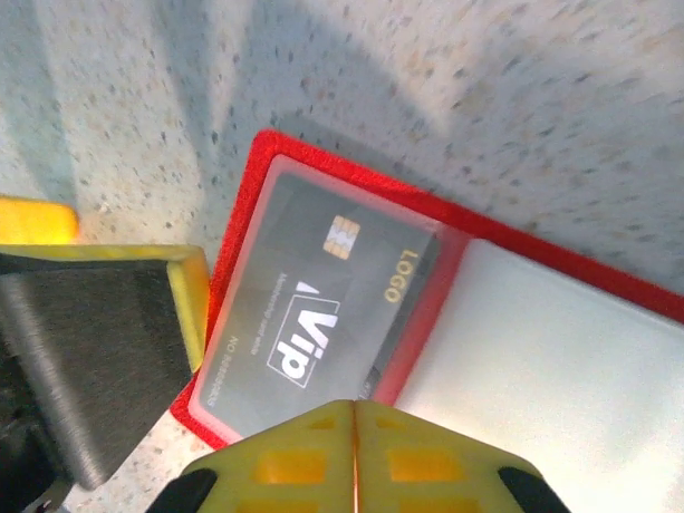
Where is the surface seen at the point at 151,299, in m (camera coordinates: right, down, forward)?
(-0.048, 0.011, 0.110)

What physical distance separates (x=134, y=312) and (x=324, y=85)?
0.09 metres

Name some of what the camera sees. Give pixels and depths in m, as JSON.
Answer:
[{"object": "yellow-edged dark grey block", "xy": [102, 346], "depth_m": 0.100}]

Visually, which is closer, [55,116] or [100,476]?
[100,476]

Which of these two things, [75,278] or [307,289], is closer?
[75,278]

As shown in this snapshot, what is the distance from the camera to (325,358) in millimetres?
130

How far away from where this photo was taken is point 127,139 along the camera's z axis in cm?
18.6

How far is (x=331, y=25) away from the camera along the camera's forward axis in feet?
0.46

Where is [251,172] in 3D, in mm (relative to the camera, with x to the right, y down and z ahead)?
(-30, -28, 144)

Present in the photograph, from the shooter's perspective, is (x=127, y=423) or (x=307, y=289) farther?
(x=307, y=289)

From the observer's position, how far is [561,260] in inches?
4.17

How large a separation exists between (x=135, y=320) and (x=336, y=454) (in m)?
0.07

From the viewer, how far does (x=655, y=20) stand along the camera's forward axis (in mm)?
98

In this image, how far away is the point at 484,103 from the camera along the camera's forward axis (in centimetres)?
11.6

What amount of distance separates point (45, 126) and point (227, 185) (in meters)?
0.13

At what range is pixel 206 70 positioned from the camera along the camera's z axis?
6.48 inches

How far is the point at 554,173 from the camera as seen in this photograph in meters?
0.11

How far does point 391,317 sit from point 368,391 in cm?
2.3
